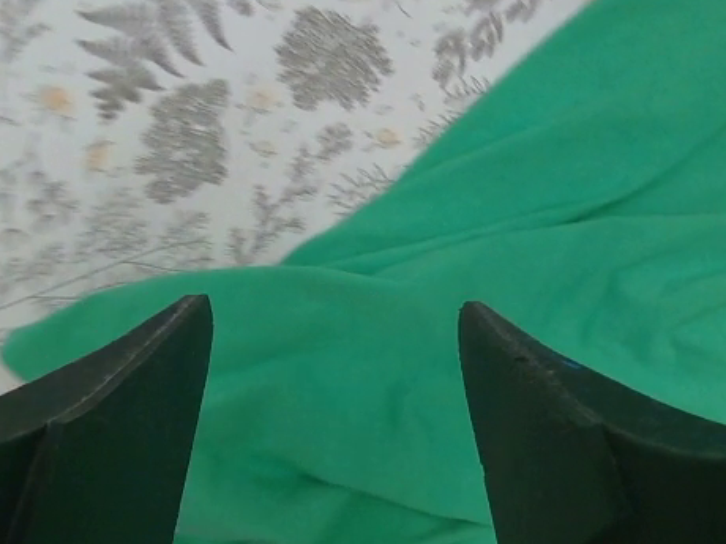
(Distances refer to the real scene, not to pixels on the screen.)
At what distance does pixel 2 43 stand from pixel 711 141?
386mm

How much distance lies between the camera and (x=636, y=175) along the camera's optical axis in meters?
0.290

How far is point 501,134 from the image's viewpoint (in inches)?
12.15

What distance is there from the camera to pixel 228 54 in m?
0.332

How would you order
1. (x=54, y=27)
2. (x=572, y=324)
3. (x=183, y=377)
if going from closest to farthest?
(x=183, y=377) < (x=572, y=324) < (x=54, y=27)

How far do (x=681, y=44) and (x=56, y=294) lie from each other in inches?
13.79

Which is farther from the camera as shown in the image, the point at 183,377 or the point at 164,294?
the point at 164,294

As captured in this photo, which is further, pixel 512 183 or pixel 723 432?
pixel 512 183

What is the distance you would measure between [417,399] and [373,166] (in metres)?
0.120

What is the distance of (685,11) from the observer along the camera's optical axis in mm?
303

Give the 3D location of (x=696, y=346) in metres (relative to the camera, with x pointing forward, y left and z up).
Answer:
(0.279, -0.147, -0.032)

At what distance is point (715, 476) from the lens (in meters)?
0.051

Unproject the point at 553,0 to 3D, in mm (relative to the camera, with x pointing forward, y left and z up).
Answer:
(316, -99, 141)

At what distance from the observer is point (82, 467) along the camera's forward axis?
7.8 centimetres

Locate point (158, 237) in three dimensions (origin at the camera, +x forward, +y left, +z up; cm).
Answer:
(33.2, 11.1, 1.9)

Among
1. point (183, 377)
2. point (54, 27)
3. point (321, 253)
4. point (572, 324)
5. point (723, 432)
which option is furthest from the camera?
point (54, 27)

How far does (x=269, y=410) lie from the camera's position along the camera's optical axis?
0.980 ft

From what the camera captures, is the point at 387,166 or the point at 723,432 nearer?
the point at 723,432

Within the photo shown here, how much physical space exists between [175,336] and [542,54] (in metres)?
0.260

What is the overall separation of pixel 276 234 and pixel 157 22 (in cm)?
14.1

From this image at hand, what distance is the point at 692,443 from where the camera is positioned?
6.8 cm

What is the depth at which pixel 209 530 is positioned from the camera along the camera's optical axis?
29.6 cm

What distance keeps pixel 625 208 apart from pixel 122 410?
0.258 metres
